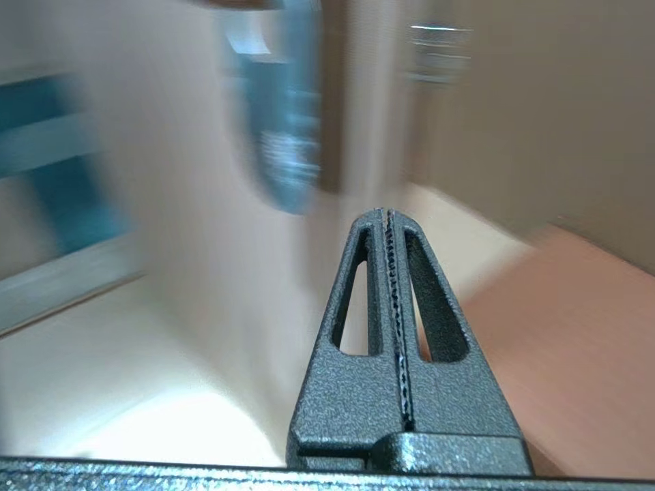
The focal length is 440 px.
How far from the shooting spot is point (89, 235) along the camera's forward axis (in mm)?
1613

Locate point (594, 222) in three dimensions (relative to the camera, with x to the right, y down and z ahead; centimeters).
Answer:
(50.7, -4.3, 81.9)

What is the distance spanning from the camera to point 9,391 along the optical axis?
116.5cm

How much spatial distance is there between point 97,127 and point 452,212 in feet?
2.665

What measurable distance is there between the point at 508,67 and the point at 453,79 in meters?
0.130

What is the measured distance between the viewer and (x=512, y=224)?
970mm

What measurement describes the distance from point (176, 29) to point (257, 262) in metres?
0.287

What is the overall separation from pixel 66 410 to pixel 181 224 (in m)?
0.690

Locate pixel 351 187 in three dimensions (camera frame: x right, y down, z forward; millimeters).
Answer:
(20, -47, 363)

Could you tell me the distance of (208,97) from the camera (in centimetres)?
49.0

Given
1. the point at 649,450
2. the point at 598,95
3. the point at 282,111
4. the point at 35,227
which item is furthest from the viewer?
the point at 35,227

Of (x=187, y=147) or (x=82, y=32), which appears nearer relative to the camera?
(x=187, y=147)

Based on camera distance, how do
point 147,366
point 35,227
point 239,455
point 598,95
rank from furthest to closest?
point 35,227, point 147,366, point 239,455, point 598,95

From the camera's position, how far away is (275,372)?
2.448 feet

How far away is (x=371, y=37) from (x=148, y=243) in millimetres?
926

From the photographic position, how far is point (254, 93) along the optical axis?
12.24 inches

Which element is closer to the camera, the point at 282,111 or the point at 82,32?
the point at 282,111

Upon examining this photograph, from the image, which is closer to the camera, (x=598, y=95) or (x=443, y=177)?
(x=598, y=95)

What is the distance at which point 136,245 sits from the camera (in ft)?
3.910

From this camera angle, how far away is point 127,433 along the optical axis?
106.7 cm

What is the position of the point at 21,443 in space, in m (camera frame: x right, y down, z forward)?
(-0.730, 0.473, 1.066)

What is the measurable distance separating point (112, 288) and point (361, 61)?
134.5 cm

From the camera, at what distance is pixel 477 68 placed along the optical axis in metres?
0.861
